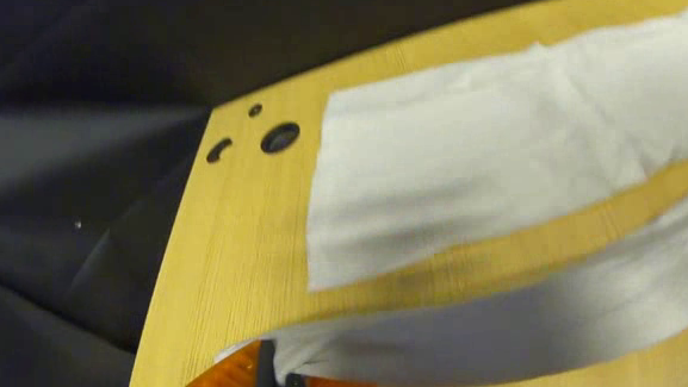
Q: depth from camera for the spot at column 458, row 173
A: 32.4 centimetres.
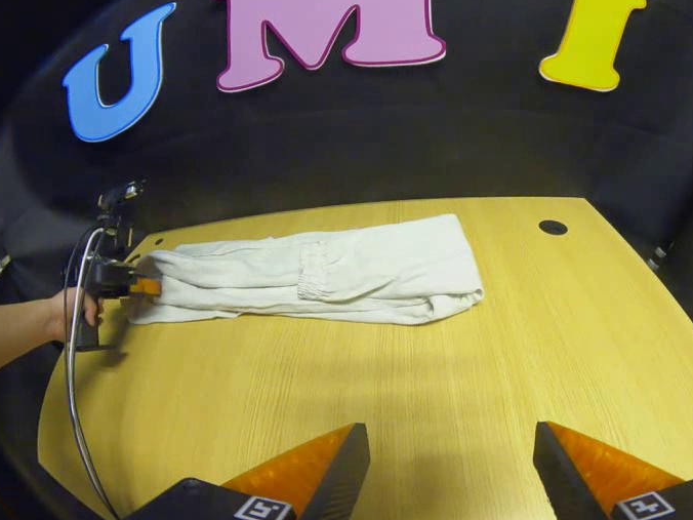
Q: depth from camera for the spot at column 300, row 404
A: 33.7 centimetres.
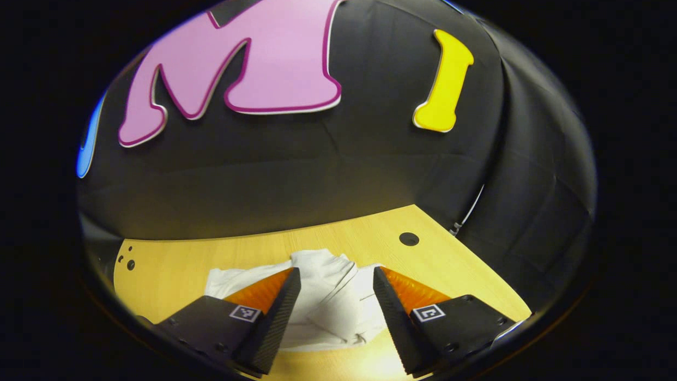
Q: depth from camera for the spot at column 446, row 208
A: 56.6 centimetres.
